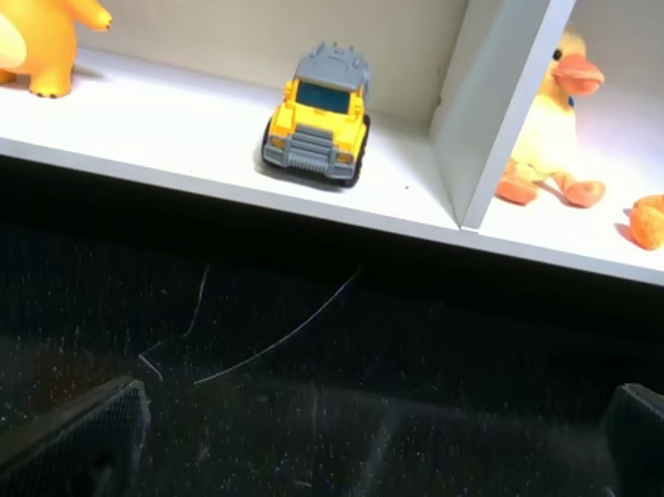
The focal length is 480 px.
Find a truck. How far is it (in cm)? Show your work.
Pixel: (320, 123)
Endpoints: (306, 173), (343, 48)
Span in pixels = √((343 - 306)² + (173 - 48)²) = 130 px
True span ≈ 7.7 cm
Distance from the camera = focal length · true span / span in pixels = 480 · 7.7 / 130 = 28.4 cm
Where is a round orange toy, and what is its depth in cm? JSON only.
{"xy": [18, 31], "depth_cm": 29.2}
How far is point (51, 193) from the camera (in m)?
0.394
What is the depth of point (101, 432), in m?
0.087
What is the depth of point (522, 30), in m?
0.258
